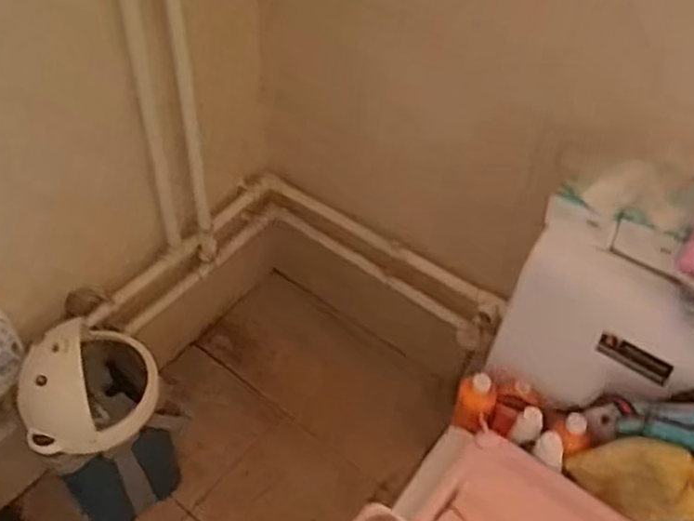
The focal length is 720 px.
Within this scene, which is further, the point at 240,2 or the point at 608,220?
the point at 240,2

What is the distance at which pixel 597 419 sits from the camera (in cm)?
102.0

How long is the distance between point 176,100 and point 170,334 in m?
0.650

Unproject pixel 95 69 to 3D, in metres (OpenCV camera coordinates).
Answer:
(-0.394, -0.298, 1.100)

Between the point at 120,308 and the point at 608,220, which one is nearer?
the point at 608,220

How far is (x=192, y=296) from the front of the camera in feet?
5.503

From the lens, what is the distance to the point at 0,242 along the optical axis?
1.146m

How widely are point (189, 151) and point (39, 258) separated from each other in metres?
0.320

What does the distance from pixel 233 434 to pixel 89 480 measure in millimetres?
317

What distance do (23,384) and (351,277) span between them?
859 millimetres

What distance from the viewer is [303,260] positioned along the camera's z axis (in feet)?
5.845

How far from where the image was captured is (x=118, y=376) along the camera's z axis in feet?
4.265

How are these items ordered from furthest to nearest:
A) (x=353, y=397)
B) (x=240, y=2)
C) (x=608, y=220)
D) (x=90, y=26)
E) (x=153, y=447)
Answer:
(x=353, y=397)
(x=153, y=447)
(x=240, y=2)
(x=90, y=26)
(x=608, y=220)

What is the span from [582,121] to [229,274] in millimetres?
954

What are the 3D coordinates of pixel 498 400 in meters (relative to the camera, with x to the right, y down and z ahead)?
(0.223, 0.206, 1.075)

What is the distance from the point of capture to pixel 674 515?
0.976 meters

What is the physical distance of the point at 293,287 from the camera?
5.855 ft

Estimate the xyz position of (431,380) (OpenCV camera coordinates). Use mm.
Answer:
(201, 287, 1729)

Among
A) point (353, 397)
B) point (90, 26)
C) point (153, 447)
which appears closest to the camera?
point (90, 26)

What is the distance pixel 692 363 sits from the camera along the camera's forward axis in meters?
0.894

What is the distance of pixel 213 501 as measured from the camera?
58.60 inches

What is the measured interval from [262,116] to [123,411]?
643 millimetres

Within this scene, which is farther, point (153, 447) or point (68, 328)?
point (153, 447)
